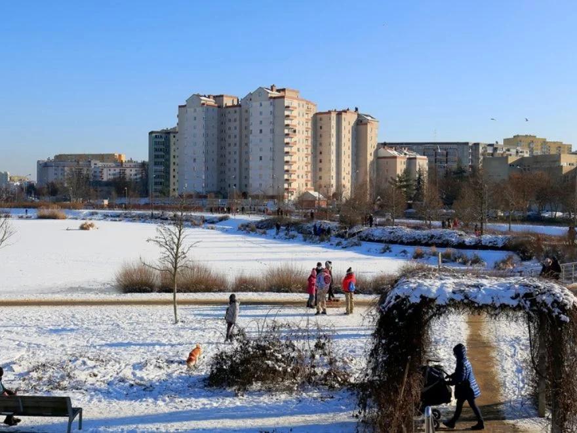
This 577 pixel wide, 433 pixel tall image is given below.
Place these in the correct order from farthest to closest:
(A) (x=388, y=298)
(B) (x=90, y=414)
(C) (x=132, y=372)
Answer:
(C) (x=132, y=372) > (B) (x=90, y=414) > (A) (x=388, y=298)

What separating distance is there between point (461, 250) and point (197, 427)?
39.5 meters

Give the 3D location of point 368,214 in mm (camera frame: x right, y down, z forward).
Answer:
(8145, -231, 70882)

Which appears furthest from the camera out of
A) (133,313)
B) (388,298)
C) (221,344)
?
(133,313)

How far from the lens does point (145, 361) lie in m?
15.4

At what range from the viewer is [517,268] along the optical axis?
35.2m

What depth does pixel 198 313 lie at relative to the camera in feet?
73.3

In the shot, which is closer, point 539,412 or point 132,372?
point 539,412

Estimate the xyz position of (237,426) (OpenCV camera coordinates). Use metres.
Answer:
(-0.85, 3.47, 11.44)

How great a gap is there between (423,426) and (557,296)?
9.49 feet

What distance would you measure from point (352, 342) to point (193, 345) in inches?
160

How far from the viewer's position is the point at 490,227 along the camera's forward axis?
60.2 m

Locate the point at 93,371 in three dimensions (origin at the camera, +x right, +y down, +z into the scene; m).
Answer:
(-4.15, 3.28, 14.64)

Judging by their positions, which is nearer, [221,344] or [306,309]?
[221,344]

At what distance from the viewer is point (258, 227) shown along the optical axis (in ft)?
239

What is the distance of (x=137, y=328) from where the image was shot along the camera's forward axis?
19.6 m

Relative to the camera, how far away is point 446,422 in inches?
442

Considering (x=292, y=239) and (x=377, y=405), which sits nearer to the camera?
(x=377, y=405)

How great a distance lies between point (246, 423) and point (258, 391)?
1.94 metres

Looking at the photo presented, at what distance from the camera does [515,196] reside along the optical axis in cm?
7318

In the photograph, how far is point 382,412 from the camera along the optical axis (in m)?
10.2

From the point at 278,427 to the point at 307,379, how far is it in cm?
263

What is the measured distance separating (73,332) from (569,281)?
1967 cm
